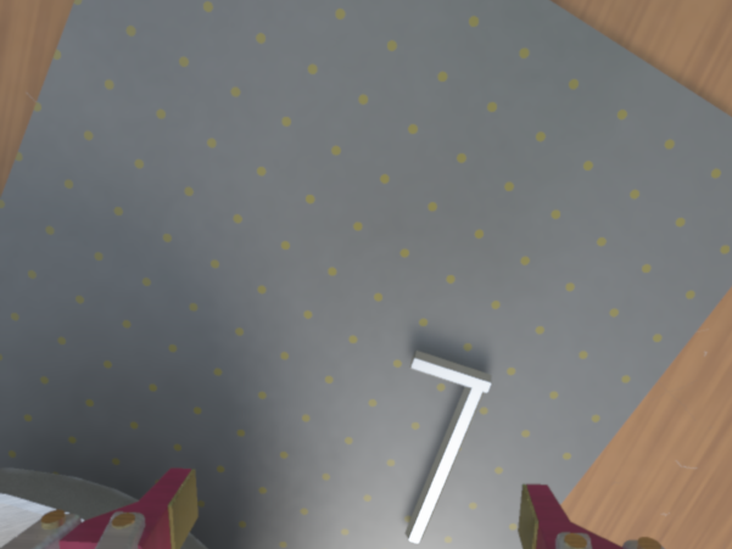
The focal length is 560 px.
**Question:** From the wrist cam's point of view, where is point column 31, row 60 relative to the gripper's aim, horizontally and vertically (inches)? Roughly is fine.
**Answer:** 4 left, 4 up

**Question:** How far from the tips of my gripper is point column 207, row 511 (inches)? Roughly is fine. Number only.
**Answer:** 4

**Question:** In the picture from the camera on the wrist, what's the up/down difference between point column 281, row 113 and the gripper's direction line (inches)? Roughly is fine.
**Answer:** 4 up

**Question:** Is the hex key left or right of the gripper, and by how much (inches)? Roughly is fine.
**Answer:** 1 right

**Question:** Would the gripper still be short of the hex key after advancing 1.6 inches in the direction it points? Return a boolean.
**Answer:** true

**Question:** Give the along-axis distance from the fingertip plane to point column 281, row 113. (in inches) Roughly is fine. Number only.
**Answer:** 2

**Question:** What distance along the pointing axis separates the jaws from point column 31, row 60 (inches)? Roughly is fine. Number only.
**Answer:** 2

